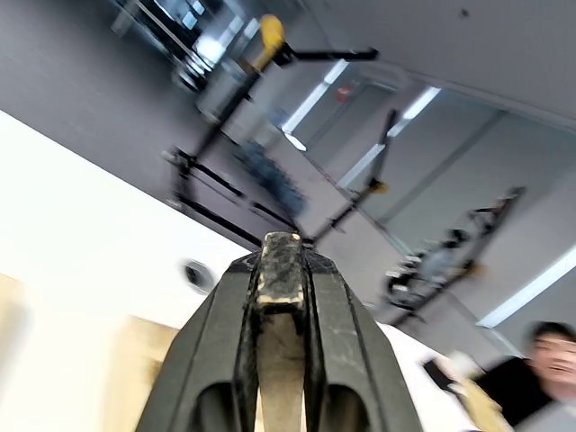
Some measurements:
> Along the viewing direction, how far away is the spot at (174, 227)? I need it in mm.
392 mm
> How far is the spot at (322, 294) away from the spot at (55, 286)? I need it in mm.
240 mm
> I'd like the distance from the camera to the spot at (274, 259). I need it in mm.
78 mm
